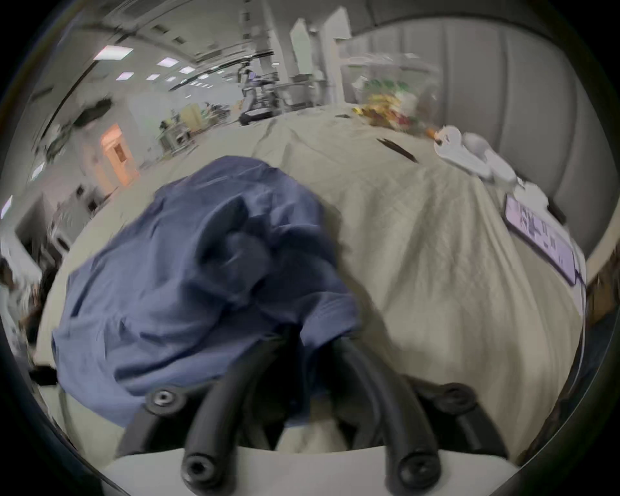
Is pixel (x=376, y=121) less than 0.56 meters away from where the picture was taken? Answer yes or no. Yes
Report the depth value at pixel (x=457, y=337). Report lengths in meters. Pixel (x=457, y=337) sits about 0.088 meters away.
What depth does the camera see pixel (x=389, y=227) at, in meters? Its depth is about 0.158 meters.
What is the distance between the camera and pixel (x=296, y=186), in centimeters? Its depth is about 18.7 centimeters.
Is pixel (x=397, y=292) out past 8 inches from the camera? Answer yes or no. No
